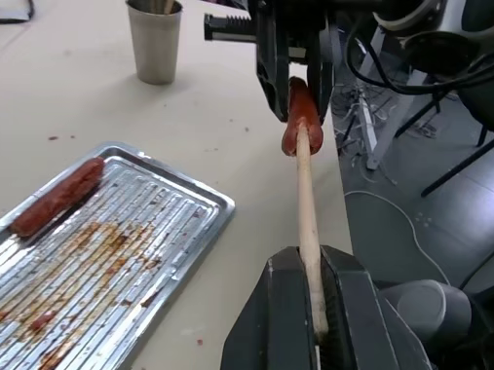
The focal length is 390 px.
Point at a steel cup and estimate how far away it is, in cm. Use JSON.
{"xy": [155, 39], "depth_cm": 40.9}
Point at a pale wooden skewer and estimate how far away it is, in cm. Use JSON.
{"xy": [305, 215], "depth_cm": 10.9}
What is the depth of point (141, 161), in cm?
35.5
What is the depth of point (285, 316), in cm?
6.7
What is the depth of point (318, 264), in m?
0.09
